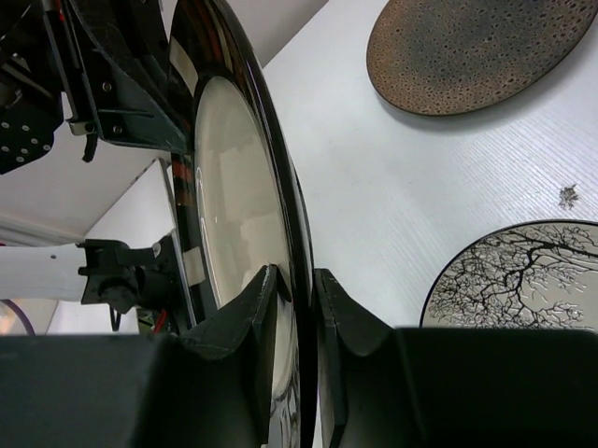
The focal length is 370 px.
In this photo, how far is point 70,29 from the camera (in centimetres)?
23.2

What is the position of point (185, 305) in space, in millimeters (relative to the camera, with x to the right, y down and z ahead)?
(-168, 127, 561)

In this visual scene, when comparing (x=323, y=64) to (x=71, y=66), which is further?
(x=323, y=64)

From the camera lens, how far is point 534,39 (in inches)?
14.81

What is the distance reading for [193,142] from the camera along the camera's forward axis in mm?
234

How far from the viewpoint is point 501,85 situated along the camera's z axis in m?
0.38

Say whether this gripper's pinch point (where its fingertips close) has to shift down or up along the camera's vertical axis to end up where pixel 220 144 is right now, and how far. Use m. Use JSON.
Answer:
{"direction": "up", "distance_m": 0.066}

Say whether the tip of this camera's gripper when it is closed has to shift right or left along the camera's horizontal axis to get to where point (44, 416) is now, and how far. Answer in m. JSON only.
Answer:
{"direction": "left", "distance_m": 0.020}

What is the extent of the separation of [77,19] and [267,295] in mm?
231

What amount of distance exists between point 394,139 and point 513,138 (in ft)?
0.42

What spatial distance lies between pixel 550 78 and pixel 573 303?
223 mm

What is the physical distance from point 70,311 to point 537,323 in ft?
2.72

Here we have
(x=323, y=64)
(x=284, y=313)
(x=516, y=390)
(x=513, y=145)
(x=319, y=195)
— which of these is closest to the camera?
(x=516, y=390)

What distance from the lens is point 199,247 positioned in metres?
0.27

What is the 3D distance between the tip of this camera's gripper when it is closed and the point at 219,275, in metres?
0.12

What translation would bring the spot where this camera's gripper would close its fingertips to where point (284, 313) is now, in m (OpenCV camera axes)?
(-0.005, 0.016, 0.000)

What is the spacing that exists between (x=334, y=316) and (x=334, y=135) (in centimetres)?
44.0

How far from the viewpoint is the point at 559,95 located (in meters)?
0.35

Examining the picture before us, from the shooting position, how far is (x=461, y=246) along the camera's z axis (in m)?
0.36

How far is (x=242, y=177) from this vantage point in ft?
0.66

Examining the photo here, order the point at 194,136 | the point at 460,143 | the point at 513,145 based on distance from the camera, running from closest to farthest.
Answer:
1. the point at 194,136
2. the point at 513,145
3. the point at 460,143

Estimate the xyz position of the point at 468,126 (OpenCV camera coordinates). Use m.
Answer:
(0.188, -0.105, 0.398)

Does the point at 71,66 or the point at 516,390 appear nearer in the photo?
the point at 516,390

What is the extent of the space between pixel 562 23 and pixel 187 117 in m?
0.38

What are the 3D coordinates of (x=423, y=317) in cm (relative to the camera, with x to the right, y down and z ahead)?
(12.1, 9.0, 34.8)

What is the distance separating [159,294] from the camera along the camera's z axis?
0.56m

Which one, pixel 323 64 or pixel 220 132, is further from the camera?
pixel 323 64
